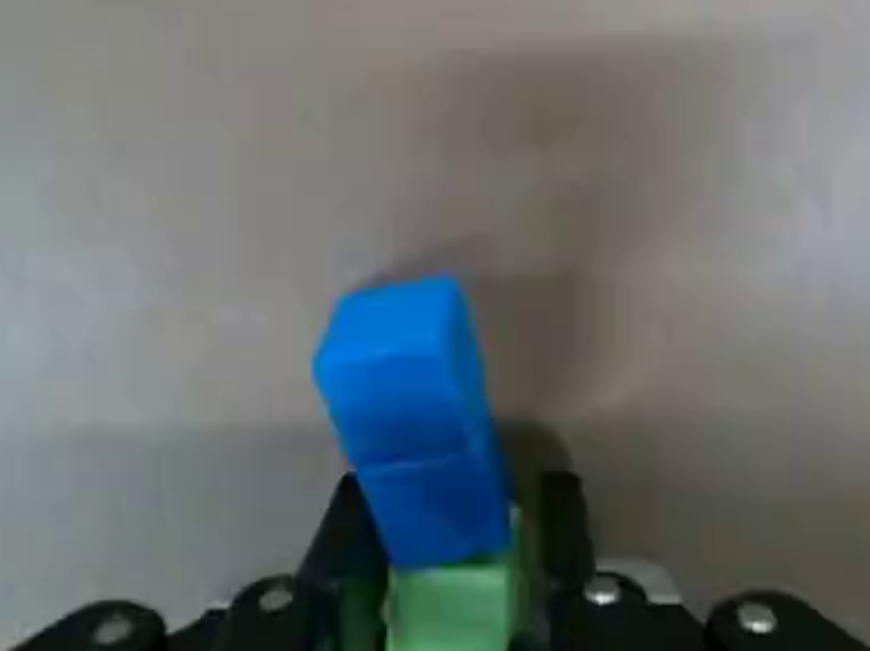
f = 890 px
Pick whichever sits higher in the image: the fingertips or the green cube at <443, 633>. the fingertips
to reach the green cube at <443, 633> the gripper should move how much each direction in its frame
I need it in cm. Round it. left 0 cm, down 0 cm, back 3 cm
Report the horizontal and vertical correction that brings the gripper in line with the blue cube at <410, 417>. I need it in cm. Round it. left 1 cm, up 3 cm
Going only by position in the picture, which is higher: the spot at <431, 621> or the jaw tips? the jaw tips
